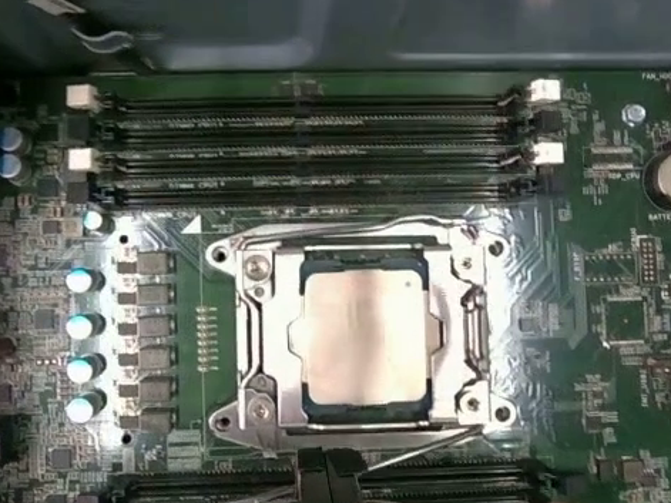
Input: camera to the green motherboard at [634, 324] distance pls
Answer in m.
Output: Maybe 0.203m.
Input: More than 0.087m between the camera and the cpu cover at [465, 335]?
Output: yes
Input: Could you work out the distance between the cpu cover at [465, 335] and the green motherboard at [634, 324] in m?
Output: They're about 0.063m apart.
